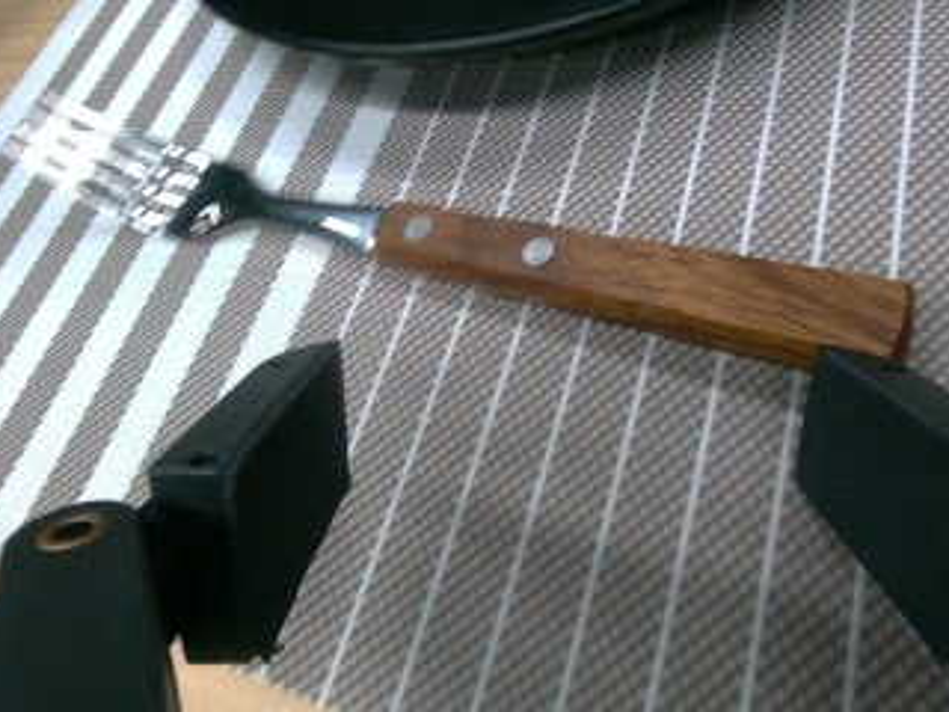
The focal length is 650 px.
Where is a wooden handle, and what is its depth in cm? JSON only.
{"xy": [757, 307], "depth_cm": 10.4}
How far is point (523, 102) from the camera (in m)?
0.152
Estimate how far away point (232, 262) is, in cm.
15.5
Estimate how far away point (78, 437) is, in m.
0.145
